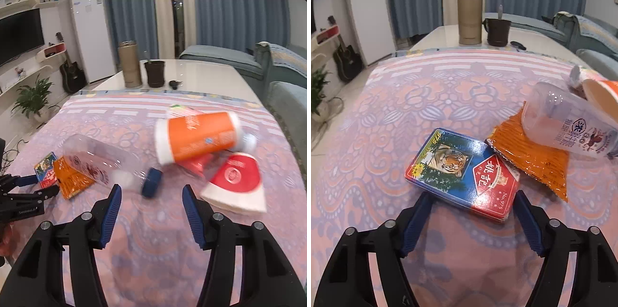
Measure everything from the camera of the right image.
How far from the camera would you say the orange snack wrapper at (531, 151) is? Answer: 12.1 centimetres.
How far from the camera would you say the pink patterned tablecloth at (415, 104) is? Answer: 19.9 centimetres.
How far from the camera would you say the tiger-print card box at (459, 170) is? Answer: 11.9 centimetres.
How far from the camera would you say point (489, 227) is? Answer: 10.9 centimetres.
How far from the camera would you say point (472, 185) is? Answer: 11.2 centimetres.
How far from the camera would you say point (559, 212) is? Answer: 10.9 centimetres.
